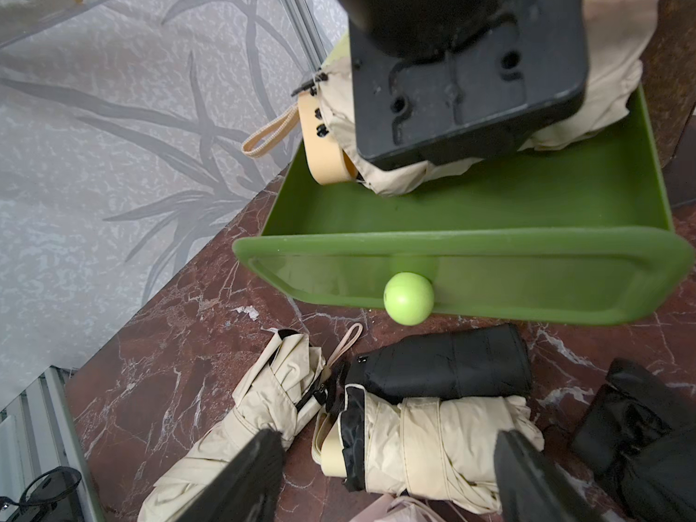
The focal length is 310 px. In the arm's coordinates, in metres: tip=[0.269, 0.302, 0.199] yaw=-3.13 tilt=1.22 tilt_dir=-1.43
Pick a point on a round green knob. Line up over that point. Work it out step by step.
Round green knob: at (407, 289)
Going straight down, the gripper lands at: (469, 508)
Offset right in the image ≈ 0.006 m, ignoring height (the point only appears left of the landing spot because of the viewpoint)
Offset up in the image ≈ 0.060 m
Image right, in the arm's axes = (cos(yaw), sin(yaw)) = (cos(-3.13), sin(-3.13)) = (-1.000, -0.012)
Image up, in the arm's axes = (-sin(yaw), cos(yaw)) = (0.012, -1.000)
Move = offset right * image right + offset up * image up = 0.006 * (-1.000, -0.012) + 0.060 * (0.012, -1.000) = (-0.005, -0.060) m
Goal = tip + move = (0.269, 0.302) + (-0.005, -0.060) = (0.264, 0.242) m
Length of the move = sqrt((-0.005)^2 + (-0.060)^2) = 0.060 m
Lined up already (within 0.02 m)? 0.060 >= 0.02, so no
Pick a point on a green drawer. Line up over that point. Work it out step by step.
Green drawer: at (543, 236)
Going straight down, the gripper lands at: (469, 508)
Offset right in the image ≈ 0.060 m
Offset up in the image ≈ 0.049 m
Image right, in the arm's axes = (cos(yaw), sin(yaw)) = (cos(-3.13), sin(-3.13)) = (-1.000, -0.012)
Image up, in the arm's axes = (-sin(yaw), cos(yaw)) = (0.012, -1.000)
Move = offset right * image right + offset up * image up = 0.060 * (-1.000, -0.012) + 0.049 * (0.012, -1.000) = (-0.059, -0.050) m
Goal = tip + move = (0.269, 0.302) + (-0.059, -0.050) = (0.210, 0.252) m
Length of the move = sqrt((-0.059)^2 + (-0.050)^2) = 0.077 m
Lined up already (within 0.02 m)? 0.077 >= 0.02, so no
